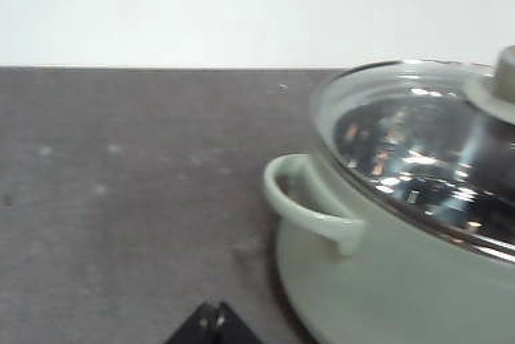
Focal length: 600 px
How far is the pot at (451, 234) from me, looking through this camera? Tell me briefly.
28.7 centimetres or so.

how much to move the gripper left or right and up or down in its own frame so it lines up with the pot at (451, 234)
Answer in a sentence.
It's 11.3 centimetres right and 4.3 centimetres down in the gripper's frame.

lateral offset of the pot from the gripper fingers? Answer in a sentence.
My estimate is 11.3 centimetres right.

